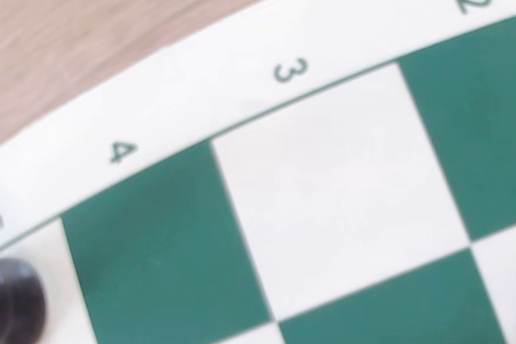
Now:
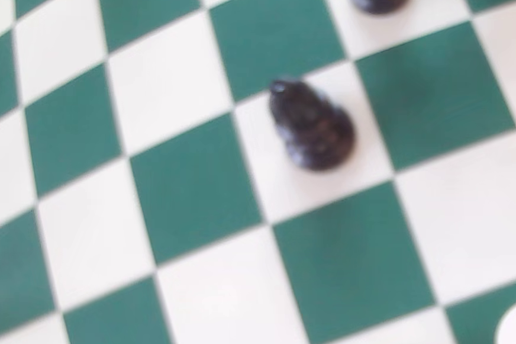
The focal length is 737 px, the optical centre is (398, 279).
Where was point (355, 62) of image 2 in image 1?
out of view
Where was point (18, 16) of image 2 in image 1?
out of view
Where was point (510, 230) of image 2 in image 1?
out of view
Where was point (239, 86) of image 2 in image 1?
out of view
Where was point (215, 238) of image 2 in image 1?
out of view
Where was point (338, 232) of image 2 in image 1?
out of view
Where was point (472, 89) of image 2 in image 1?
out of view
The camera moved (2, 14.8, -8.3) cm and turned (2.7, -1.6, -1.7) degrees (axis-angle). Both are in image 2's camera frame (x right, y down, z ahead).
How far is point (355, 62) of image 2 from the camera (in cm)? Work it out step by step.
In image 1: out of view, so can't triangulate
Depth by eye ≈ 20.4 cm
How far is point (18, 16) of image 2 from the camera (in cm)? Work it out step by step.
In image 1: out of view, so can't triangulate
Depth by eye ≈ 22.2 cm
